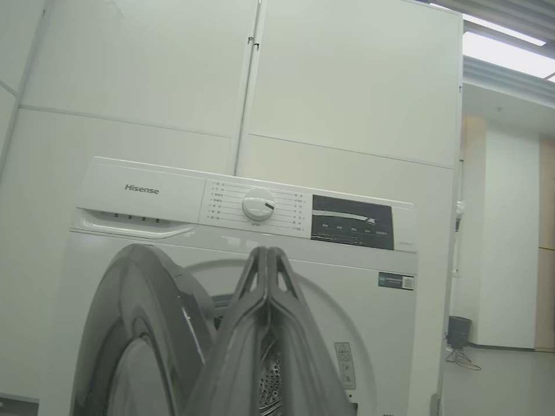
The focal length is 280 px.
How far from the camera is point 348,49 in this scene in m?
1.00

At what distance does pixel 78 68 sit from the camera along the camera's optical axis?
91.1 cm

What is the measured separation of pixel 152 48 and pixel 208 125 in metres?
0.32

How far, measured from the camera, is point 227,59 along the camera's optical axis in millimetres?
954

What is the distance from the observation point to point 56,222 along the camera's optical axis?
2.958 ft

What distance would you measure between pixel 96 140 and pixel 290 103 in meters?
0.66

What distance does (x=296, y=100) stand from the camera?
95.9cm

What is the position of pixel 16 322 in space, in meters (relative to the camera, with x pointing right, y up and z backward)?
(-0.882, -0.387, -0.860)

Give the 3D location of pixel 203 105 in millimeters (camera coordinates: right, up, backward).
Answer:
(-244, 337, -929)

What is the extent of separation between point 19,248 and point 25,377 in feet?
1.45

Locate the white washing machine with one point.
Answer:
(144, 190)

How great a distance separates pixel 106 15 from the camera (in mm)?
935

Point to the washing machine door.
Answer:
(138,323)

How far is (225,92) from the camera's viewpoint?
0.94 m

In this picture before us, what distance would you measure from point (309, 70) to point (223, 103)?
1.017ft

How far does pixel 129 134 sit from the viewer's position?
91.8 centimetres
